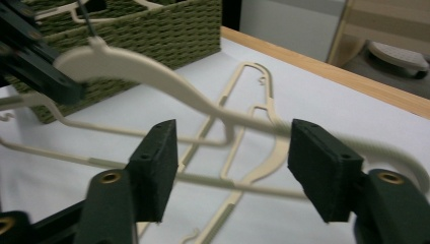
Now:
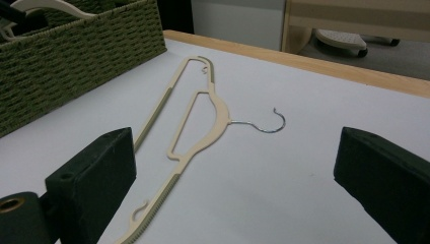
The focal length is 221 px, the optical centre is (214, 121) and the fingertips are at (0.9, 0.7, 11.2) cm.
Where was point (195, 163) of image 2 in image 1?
[251, 194]
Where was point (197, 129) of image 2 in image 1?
[253, 152]
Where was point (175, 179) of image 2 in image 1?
[229, 210]
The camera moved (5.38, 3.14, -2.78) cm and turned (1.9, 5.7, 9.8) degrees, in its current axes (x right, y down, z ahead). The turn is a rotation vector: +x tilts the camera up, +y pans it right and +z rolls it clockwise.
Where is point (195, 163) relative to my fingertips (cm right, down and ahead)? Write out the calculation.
Same point in image 1: (251, 194)
Lens distortion: small
Corrected for the turn = (251, 194) rotated by (-1.9, -5.7, -9.8) degrees = (241, 196)
Parallax in x = 241 − 195 = 46 px
Pixels from centre = 241 − 214 = 27 px
Depth = (focal length × move right − pixels from centre × move ahead) ÷ parallax = (221 × 5.38 − 27 × (-2.78)) ÷ 46 = (1188.98 − (-75.06)) ÷ 46 = 1264.04 ÷ 46 = 27.5 cm
Right of the camera = (x − centre x) × depth ÷ focal length = (195 − 214) × 27.5 ÷ 221 = -2.4 cm
Down from the camera = (y − centre y) × depth ÷ focal length = (163 − 121) × 27.5 ÷ 221 = 5.2 cm
Offset = (right, down, depth) − fingertips = (-2.4, 5.2, 27.5) − (0.9, 0.7, 11.2) = (-3.3, 4.5, 16.3) cm
Is that point where the fingertips would close? no
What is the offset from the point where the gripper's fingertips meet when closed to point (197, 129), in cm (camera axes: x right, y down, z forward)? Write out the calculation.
Same point in image 1: (253, 152)
Lens distortion: small
Corrected for the turn = (253, 152) rotated by (-1.9, -5.7, -9.8) degrees = (236, 154)
Parallax in x = 236 − 197 = 39 px
Pixels from centre = 236 − 214 = 22 px
Depth = (focal length × move right − pixels from centre × move ahead) ÷ parallax = (221 × 5.38 − 22 × (-2.78)) ÷ 39 = (1188.98 − (-61.16)) ÷ 39 = 1250.14 ÷ 39 = 32.1 cm
Right of the camera = (x − centre x) × depth ÷ focal length = (197 − 214) × 32.1 ÷ 221 = -2.5 cm
Down from the camera = (y − centre y) × depth ÷ focal length = (129 − 121) × 32.1 ÷ 221 = 1.2 cm
Offset = (right, down, depth) − fingertips = (-2.5, 1.2, 32.1) − (0.9, 0.7, 11.2) = (-3.4, 0.5, 20.9) cm
Is that point where the fingertips would close? no
